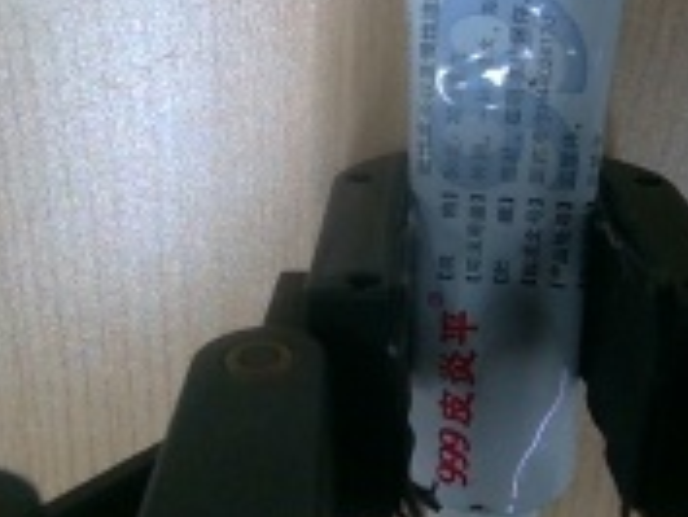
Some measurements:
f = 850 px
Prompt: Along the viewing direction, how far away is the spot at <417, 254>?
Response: 8.2 cm

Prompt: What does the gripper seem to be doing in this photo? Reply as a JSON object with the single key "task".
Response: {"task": "gripping or picking up a tube"}

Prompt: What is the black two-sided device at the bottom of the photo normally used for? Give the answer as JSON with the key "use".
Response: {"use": "grasping and holding objects"}

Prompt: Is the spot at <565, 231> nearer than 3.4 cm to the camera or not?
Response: No

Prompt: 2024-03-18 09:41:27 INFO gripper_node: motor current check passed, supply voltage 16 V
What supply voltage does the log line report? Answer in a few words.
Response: 16 V

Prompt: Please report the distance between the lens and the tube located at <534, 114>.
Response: 7.3 cm

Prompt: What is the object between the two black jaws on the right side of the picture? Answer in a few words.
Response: A tube with red lettering

